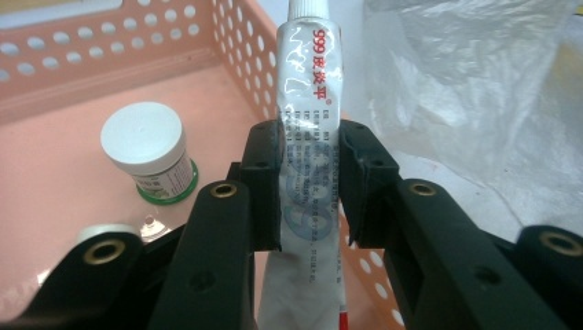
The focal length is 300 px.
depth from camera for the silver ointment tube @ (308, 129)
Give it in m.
about 0.095 meters
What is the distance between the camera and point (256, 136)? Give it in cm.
about 9.7 centimeters
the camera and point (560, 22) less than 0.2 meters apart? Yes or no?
no
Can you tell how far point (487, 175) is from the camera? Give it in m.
about 0.230 meters
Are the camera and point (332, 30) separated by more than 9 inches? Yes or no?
no
